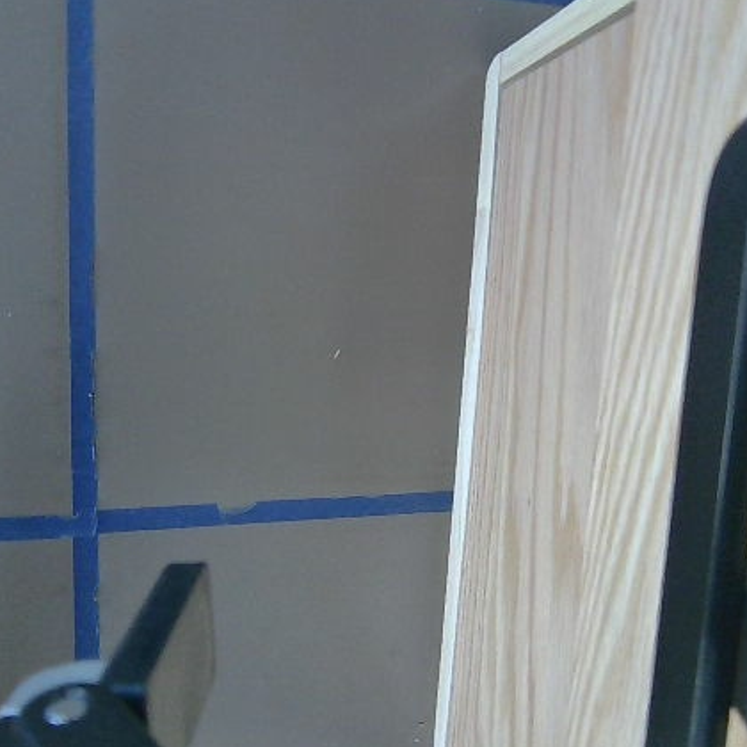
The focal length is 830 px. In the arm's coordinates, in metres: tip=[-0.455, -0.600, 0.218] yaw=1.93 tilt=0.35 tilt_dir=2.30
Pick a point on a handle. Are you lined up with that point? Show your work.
Handle: pixel (705, 404)
Where the gripper would land: (279, 435)
Offset right in the image ~ 0.030 m
Offset up in the image ~ 0.037 m
Image right, in the arm's axes = (cos(yaw), sin(yaw)) = (cos(1.93), sin(1.93)) = (-0.352, 0.936)
Image up, in the arm's axes = (-sin(yaw), cos(yaw)) = (-0.936, -0.352)
Move = offset right * image right + offset up * image up = 0.030 * (-0.352, 0.936) + 0.037 * (-0.936, -0.352) = (-0.045, 0.015) m
Target = tip + move = (-0.455, -0.600) + (-0.045, 0.015) = (-0.500, -0.585) m
Length of the move = sqrt((-0.045)**2 + 0.015**2) = 0.047 m
Lined up (within 0.02 m)? 0.047 >= 0.02, so no
